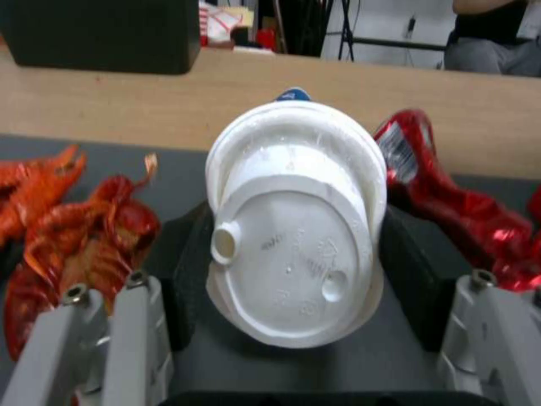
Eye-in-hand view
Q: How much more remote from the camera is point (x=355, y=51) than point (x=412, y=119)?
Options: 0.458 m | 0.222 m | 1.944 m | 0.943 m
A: 1.944 m
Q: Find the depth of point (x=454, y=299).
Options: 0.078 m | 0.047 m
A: 0.078 m
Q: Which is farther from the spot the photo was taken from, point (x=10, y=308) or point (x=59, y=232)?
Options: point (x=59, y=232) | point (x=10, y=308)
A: point (x=59, y=232)
